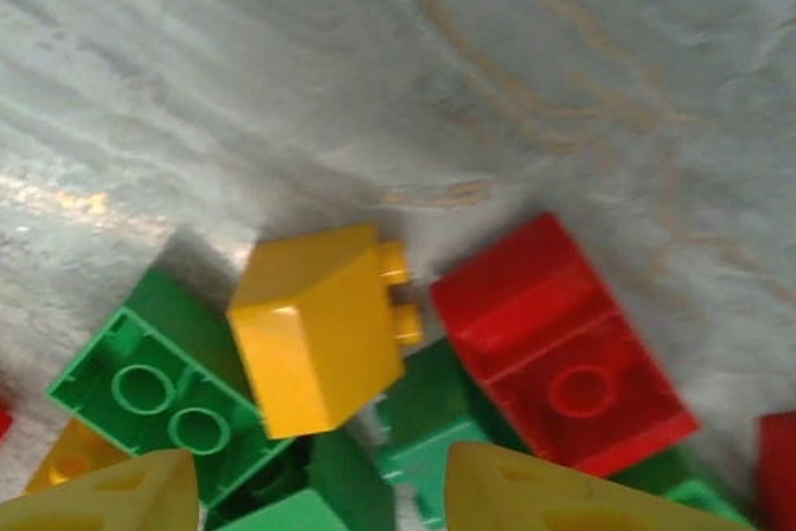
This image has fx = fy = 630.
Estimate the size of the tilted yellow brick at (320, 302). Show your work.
Real span ≈ 4.0 cm
Opposite edges: (304, 237), (349, 417)
Span in pixels = √((349 - 304)² + (417 - 237)²) = 186 px
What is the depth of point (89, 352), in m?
0.135
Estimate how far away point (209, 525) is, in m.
0.147
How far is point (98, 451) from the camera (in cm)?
15.2
